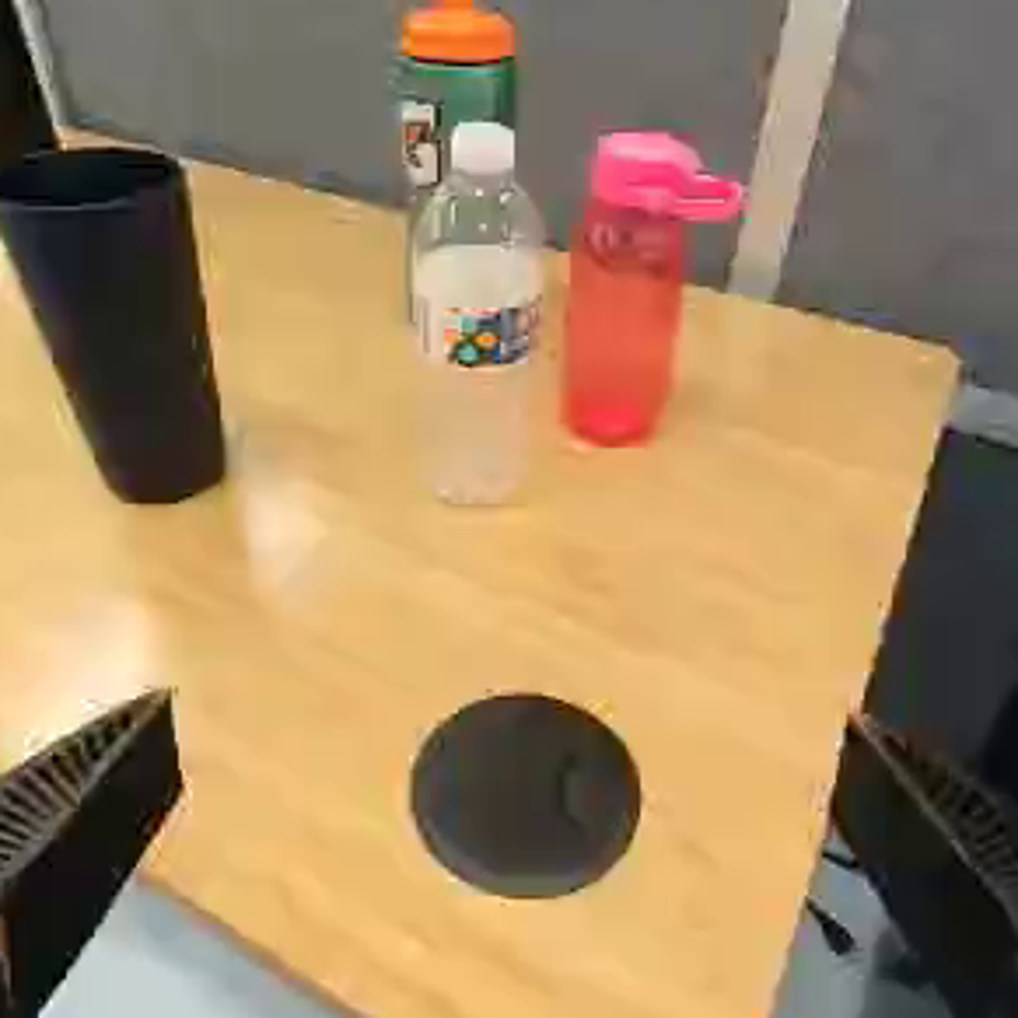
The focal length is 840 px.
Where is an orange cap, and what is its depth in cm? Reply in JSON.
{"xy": [453, 29], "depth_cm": 49.6}
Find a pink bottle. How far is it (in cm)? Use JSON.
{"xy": [648, 187], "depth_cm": 43.2}
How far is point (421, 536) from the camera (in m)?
0.462
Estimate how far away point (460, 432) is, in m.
0.441
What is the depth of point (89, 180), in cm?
43.6
